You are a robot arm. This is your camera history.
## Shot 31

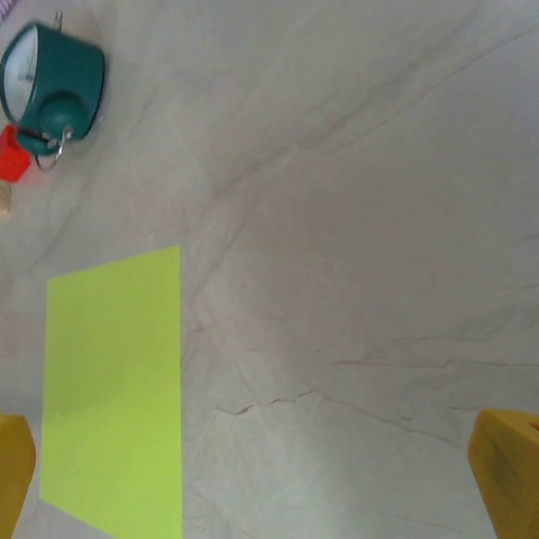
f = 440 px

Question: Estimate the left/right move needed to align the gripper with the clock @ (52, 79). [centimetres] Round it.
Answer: It comes to 15 cm left.

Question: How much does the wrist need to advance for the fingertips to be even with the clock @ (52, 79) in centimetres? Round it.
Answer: Approximately 29 cm.

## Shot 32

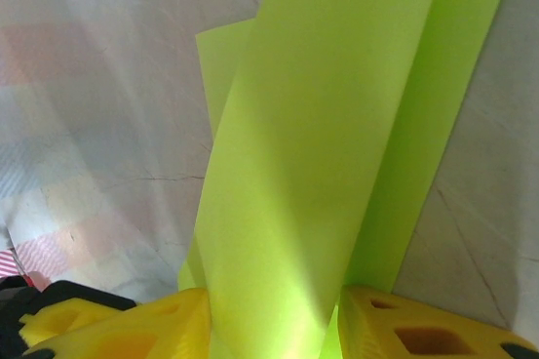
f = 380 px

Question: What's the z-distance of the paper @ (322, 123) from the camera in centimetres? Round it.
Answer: The camera is 8 cm from the paper @ (322, 123).

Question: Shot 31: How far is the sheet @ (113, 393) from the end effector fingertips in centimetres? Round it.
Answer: The gap is 24 cm.

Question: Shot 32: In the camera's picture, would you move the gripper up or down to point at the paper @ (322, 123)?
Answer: Up in the wrist-cam view.

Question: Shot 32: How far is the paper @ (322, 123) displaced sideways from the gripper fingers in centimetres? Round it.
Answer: Looks like 1 cm right.

